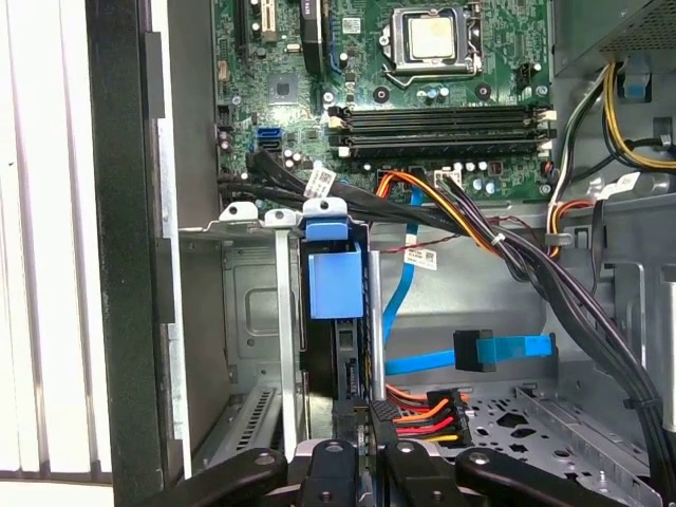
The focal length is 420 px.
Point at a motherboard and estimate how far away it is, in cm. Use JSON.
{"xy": [362, 89], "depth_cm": 30.6}
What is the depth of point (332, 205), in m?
0.166
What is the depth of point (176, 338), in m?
0.158
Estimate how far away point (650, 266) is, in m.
0.219
